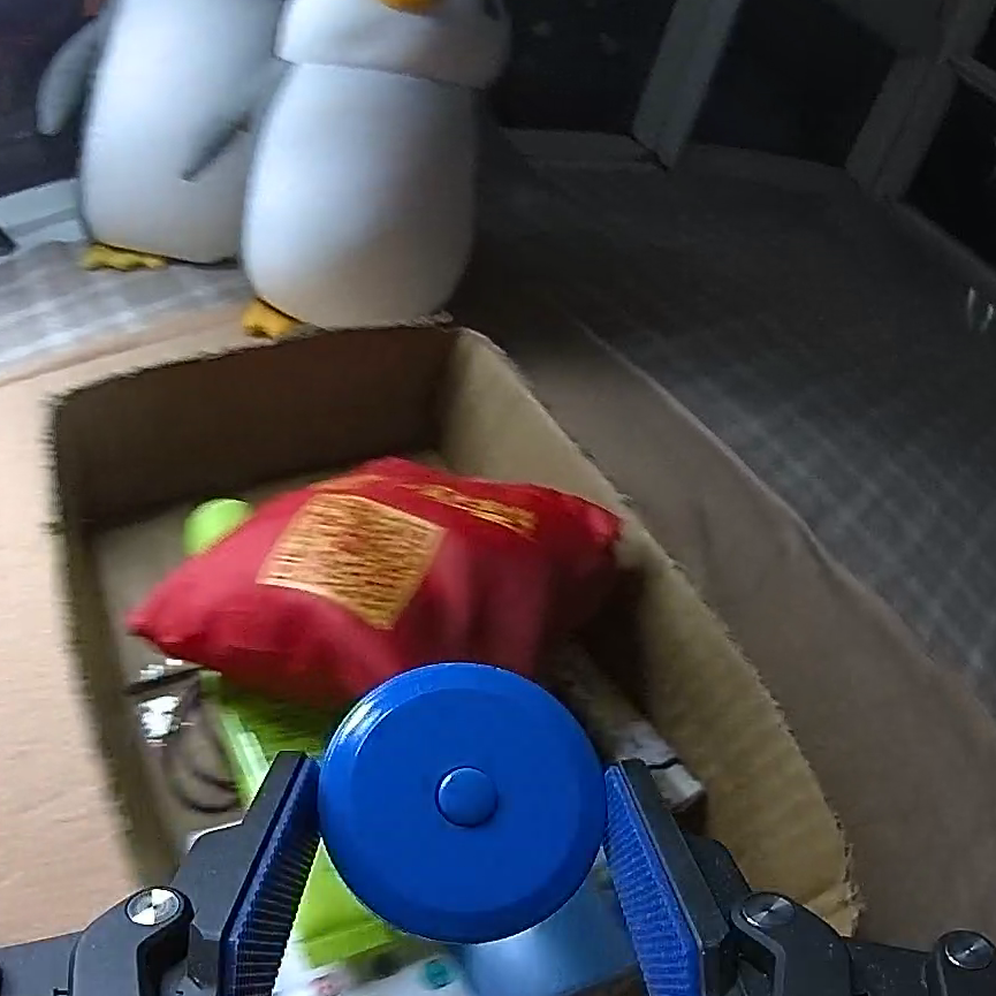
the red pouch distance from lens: 0.175 metres
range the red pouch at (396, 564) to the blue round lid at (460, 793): 0.081 metres
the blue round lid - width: 0.046 metres
